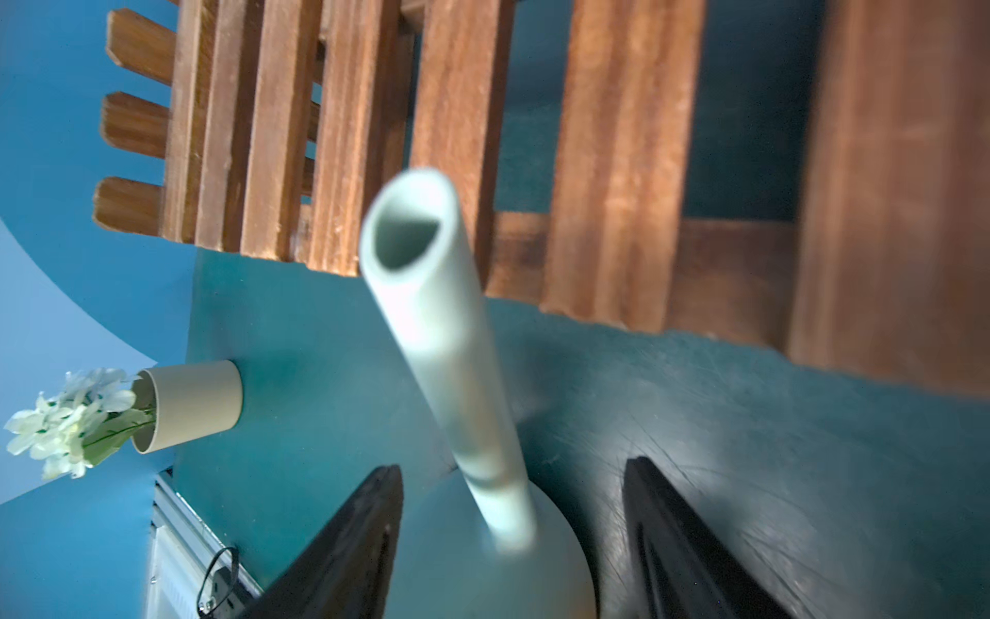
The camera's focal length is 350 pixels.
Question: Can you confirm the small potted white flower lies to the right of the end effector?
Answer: no

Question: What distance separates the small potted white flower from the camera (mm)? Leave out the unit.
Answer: 367

